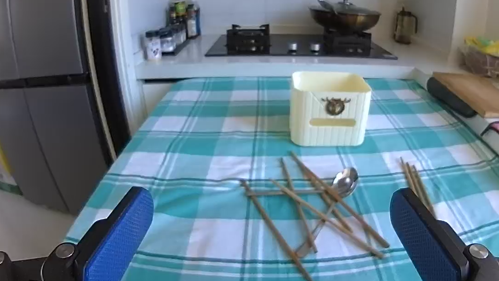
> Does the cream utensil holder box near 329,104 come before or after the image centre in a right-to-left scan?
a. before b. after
a.
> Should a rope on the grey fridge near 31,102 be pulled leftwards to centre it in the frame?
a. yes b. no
b.
